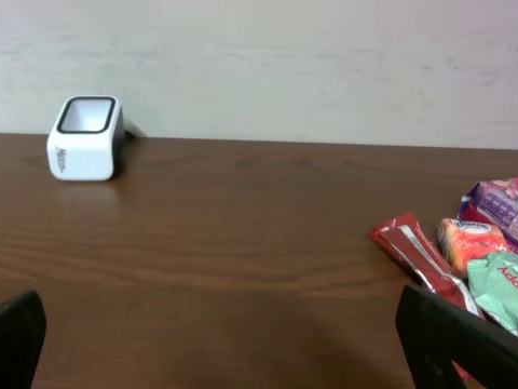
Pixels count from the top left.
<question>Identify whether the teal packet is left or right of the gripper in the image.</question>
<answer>Right</answer>
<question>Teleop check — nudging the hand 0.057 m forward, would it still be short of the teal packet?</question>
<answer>Yes</answer>
